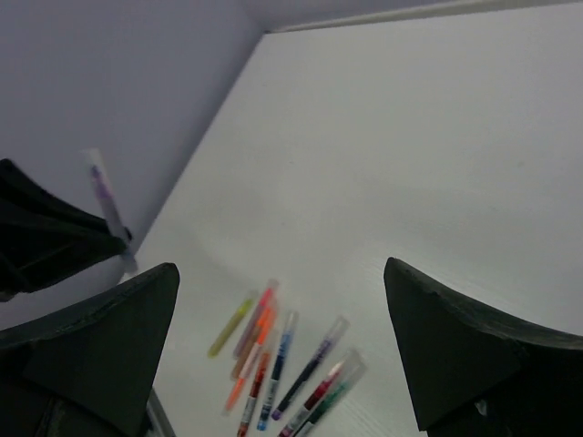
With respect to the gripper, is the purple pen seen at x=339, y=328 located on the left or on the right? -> Looks like right.
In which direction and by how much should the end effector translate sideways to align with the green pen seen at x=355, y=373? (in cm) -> 7 cm right, more or less.
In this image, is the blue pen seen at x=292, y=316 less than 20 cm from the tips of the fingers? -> no
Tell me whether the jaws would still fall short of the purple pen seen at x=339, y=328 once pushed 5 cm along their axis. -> yes
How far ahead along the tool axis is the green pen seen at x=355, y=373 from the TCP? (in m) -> The green pen seen at x=355, y=373 is 0.03 m ahead.
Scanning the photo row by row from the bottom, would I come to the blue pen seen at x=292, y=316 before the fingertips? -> Yes.
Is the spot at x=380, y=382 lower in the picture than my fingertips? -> Yes.
